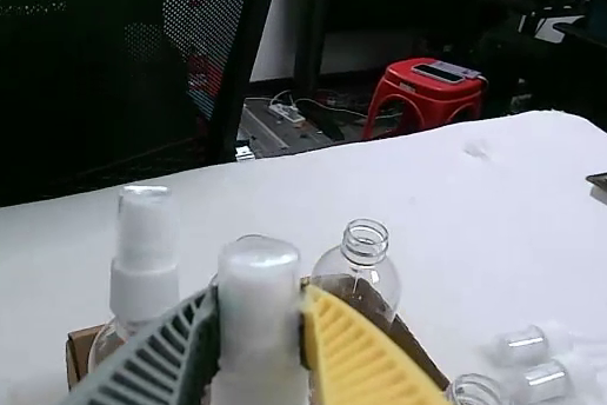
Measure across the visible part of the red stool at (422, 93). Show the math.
Actual size ~ 33.8 cm
Edge pixels: (371, 102), (481, 84)
Size in pixels = sqrt((481 - 371)**2 + (102 - 84)**2) = 111 px
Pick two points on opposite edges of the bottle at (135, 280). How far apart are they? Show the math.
Actual size ~ 2.3 cm
Edge pixels: (111, 276), (178, 289)
Size in pixels = sqrt((178 - 111)**2 + (289 - 276)**2) = 68 px
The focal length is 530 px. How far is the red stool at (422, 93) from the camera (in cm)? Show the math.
Distance from the camera = focal length * actual size / size in pixels = 530 * 33.8 / 111 = 161.4 cm
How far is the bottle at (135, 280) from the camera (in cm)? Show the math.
Distance from the camera = focal length * actual size / size in pixels = 530 * 2.3 / 68 = 17.9 cm
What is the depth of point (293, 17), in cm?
219.5
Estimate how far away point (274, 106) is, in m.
2.272
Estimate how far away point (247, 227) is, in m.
0.410
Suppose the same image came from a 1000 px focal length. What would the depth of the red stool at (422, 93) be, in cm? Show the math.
Distance from the camera = focal length * actual size / size in pixels = 1000 * 33.8 / 111 = 304.5 cm
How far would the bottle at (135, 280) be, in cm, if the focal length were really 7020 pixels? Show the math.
Distance from the camera = focal length * actual size / size in pixels = 7020 * 2.3 / 68 = 237.4 cm
